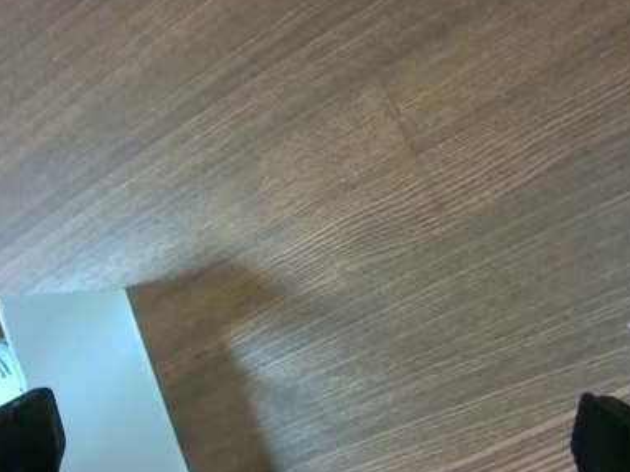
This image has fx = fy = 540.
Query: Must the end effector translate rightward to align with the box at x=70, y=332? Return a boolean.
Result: false
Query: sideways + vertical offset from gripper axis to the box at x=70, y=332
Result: left 6.1 inches and down 4.7 inches
